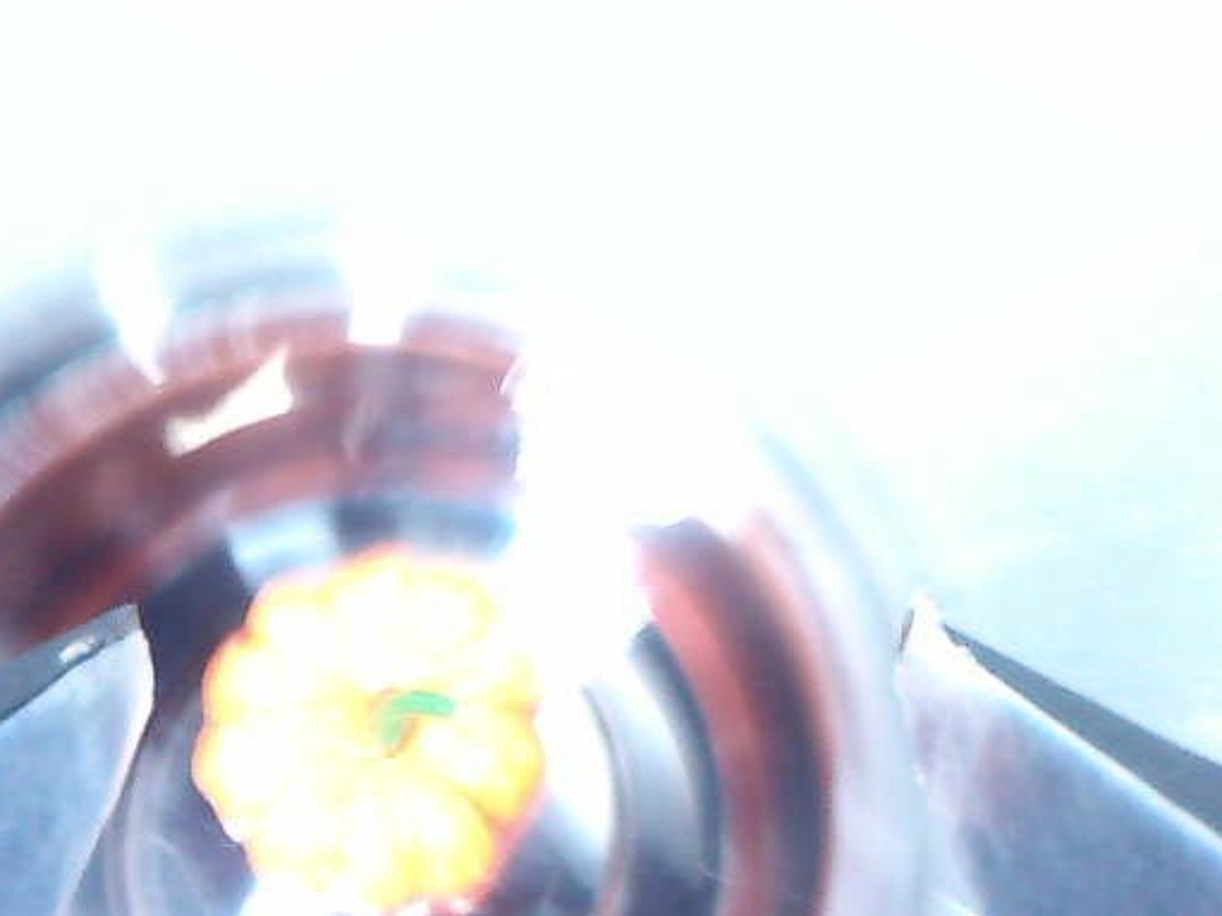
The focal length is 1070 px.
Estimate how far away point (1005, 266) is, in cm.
42.7
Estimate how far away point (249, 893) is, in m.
0.287
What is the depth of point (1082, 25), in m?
0.483
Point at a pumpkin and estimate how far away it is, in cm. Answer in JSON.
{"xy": [367, 754], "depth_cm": 24.5}
